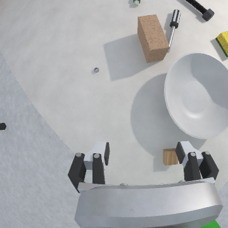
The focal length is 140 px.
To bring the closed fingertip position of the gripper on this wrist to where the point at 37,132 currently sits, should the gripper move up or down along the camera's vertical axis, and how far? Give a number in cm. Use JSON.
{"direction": "down", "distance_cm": 15.0}

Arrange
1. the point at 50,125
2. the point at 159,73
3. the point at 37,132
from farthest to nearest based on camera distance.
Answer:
the point at 37,132 → the point at 50,125 → the point at 159,73

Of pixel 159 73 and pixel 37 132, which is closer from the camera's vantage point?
pixel 159 73

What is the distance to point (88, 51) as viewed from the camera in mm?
280

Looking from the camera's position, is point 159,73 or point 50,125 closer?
point 159,73

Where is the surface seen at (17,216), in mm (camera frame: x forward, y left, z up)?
(1300, 1520, -1539)

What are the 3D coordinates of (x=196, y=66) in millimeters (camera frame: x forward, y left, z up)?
(227, -163, 96)

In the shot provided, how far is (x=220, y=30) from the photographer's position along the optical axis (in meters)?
0.232

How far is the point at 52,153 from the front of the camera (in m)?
1.169

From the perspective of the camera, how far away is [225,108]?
21.1 cm

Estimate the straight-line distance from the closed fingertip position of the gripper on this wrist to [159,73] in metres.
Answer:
0.189

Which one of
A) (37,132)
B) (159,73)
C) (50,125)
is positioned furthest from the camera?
(37,132)

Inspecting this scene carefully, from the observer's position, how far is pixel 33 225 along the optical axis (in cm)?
125.1

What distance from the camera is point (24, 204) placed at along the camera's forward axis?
125.5cm

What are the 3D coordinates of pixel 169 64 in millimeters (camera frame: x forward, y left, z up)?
(254, -115, 103)

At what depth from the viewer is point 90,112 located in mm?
277

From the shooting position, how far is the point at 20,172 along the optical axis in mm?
1244

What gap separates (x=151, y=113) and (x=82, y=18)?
288mm

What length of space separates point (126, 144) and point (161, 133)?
0.242 feet

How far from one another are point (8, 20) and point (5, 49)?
15.0 cm

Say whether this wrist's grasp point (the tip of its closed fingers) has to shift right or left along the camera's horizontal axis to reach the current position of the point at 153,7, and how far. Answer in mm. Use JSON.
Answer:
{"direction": "right", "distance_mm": 63}

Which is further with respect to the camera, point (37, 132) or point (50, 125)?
point (37, 132)

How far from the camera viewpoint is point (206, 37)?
0.240m

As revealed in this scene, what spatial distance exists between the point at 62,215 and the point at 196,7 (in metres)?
1.859

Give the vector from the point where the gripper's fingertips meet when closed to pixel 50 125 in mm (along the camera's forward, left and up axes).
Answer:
(171, 174, 5)

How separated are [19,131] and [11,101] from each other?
1.187ft

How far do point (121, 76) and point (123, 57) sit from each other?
4.2 centimetres
